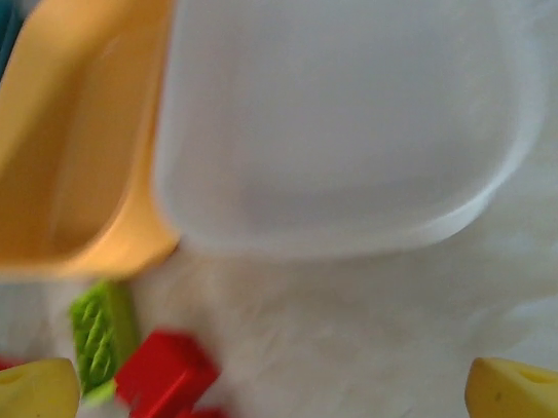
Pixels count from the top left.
[request] Which side is the green lego located at (100, 336) on compared to the white tub located at (342, 120) in the image, right or left?
[reply] left
[request] can you tell me if the green lego located at (100, 336) is down or up from the white tub located at (342, 120) in the picture?
[reply] down
